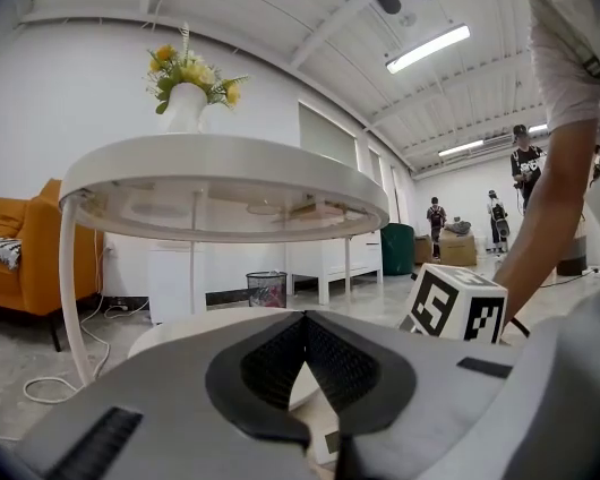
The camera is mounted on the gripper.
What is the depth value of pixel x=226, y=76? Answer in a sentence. It's 129 cm away.
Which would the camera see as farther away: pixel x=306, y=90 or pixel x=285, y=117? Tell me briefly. Farther: pixel x=306, y=90
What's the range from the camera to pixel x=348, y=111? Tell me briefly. 246 cm from the camera.
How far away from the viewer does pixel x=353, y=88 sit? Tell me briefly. Maybe 214 cm.
